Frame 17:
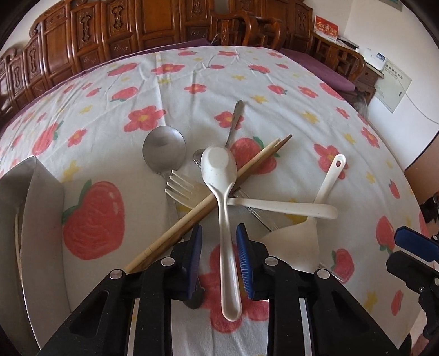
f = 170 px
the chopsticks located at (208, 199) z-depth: 133 mm
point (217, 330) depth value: 86 mm
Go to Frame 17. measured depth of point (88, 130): 185 mm
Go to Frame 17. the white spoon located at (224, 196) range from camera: 128 mm
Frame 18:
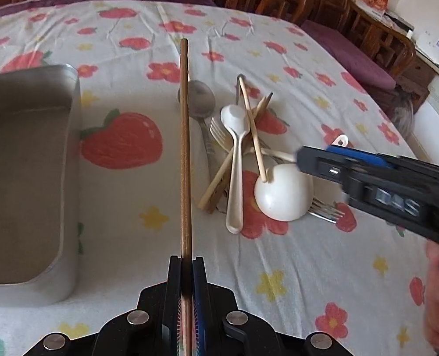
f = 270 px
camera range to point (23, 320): 124 mm
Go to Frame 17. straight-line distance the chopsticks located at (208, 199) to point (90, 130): 200 mm
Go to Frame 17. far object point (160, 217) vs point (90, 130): point (90, 130)
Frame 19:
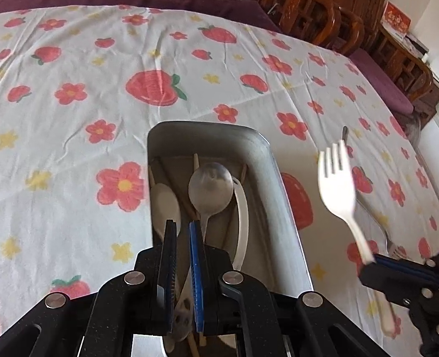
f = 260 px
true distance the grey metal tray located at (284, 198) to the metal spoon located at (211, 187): 68 mm
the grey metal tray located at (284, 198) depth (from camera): 225 mm
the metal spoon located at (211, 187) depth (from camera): 239 mm
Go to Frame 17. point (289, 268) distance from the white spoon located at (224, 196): 73 mm
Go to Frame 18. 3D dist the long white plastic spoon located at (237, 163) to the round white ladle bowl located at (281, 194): 50 mm
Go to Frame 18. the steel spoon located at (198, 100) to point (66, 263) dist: 216 mm
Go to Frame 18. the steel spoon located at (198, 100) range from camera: 285 mm
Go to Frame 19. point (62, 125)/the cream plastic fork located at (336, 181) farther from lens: point (62, 125)
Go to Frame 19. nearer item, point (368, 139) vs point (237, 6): point (368, 139)
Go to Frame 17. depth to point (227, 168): 136 mm
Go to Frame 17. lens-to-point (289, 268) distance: 68 mm
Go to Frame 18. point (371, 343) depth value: 179 mm
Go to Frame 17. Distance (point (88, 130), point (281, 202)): 259 mm
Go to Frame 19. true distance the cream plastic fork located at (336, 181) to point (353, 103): 471 mm
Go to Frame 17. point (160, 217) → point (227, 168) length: 67 mm
